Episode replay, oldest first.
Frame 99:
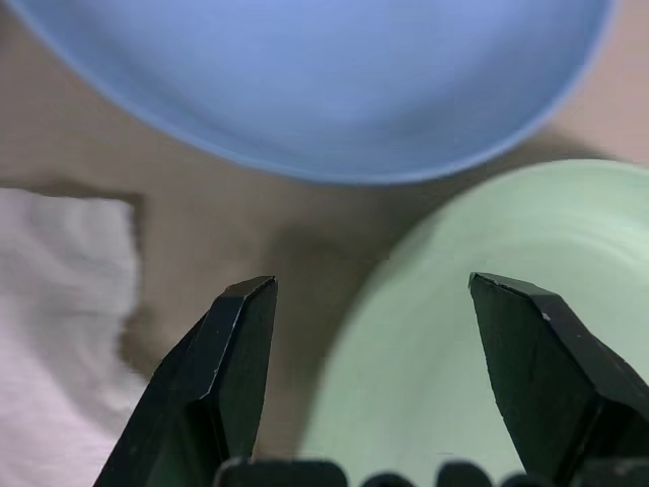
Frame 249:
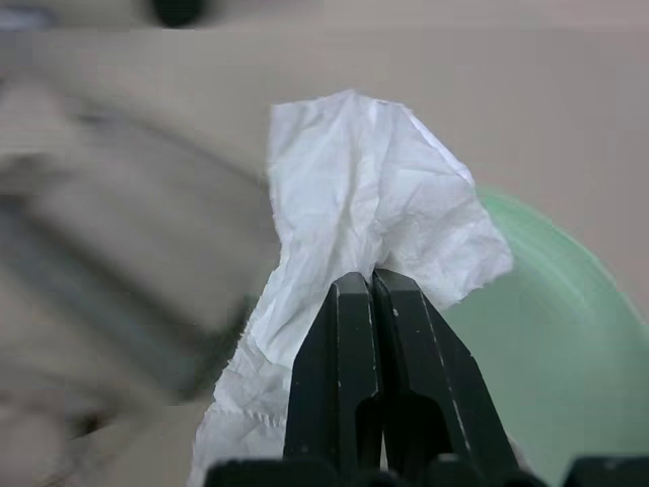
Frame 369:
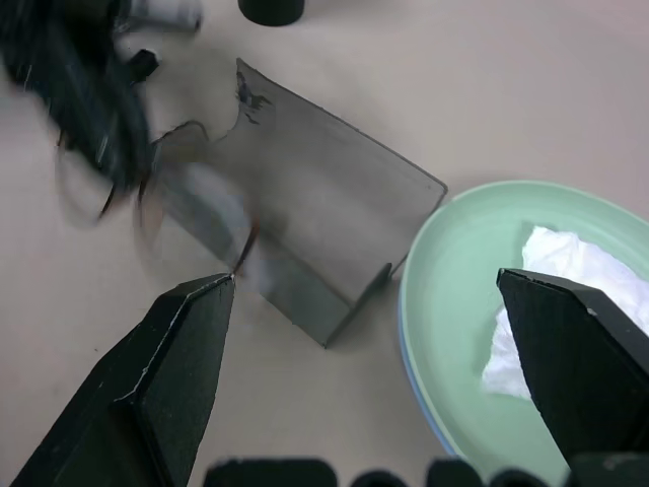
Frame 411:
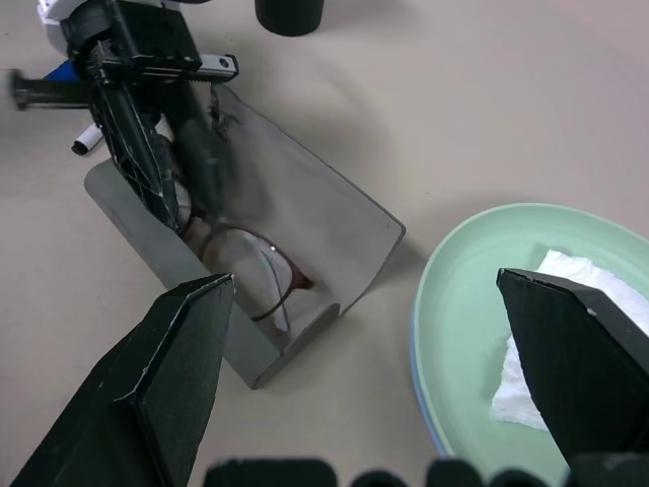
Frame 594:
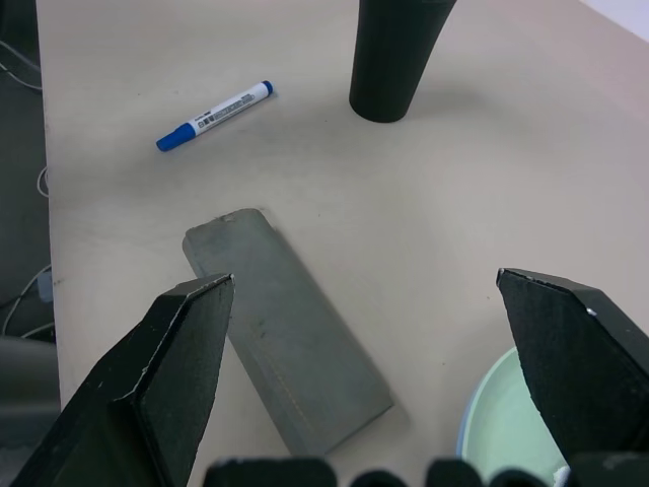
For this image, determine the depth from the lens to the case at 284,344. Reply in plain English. The camera sees the case at 284,344 at a depth of 222 millimetres.
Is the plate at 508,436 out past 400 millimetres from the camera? no
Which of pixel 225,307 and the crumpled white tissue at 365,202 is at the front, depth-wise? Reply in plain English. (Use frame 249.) Looking at pixel 225,307 and the crumpled white tissue at 365,202, the camera sits closer to the crumpled white tissue at 365,202.
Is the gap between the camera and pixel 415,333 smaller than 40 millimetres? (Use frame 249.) no
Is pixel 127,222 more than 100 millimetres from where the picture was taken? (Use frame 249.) yes
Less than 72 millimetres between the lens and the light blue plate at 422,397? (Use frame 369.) no
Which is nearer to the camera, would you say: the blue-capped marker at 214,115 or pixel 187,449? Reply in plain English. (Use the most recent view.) For the blue-capped marker at 214,115 versus pixel 187,449, closer to the camera is pixel 187,449.
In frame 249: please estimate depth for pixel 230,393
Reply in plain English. The range from the camera to pixel 230,393 is 97 millimetres.
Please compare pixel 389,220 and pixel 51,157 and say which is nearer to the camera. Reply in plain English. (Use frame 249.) Pixel 389,220 and pixel 51,157 differ in depth, and the closer of them is pixel 389,220.
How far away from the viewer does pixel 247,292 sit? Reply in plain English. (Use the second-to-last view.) Looking through the camera, pixel 247,292 is about 221 millimetres away.
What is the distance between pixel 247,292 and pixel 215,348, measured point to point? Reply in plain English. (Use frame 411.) Straight-line distance, pixel 247,292 to pixel 215,348: 132 millimetres.
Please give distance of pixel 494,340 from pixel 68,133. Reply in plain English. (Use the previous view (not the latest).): As the crow flies, pixel 494,340 to pixel 68,133 is 311 millimetres.
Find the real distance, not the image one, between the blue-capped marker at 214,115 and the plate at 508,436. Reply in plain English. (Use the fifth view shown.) The real-world distance between the blue-capped marker at 214,115 and the plate at 508,436 is approximately 324 millimetres.
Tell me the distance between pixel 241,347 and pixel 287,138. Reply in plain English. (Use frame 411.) The distance from pixel 241,347 to pixel 287,138 is 115 millimetres.
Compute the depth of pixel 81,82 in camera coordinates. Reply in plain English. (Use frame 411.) By my estimate, pixel 81,82 is 192 millimetres from the camera.
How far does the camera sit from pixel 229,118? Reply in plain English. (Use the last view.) The z-distance from the camera to pixel 229,118 is 364 millimetres.
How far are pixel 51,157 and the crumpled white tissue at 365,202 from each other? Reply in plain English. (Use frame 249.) From pixel 51,157 to the crumpled white tissue at 365,202 it is 238 millimetres.
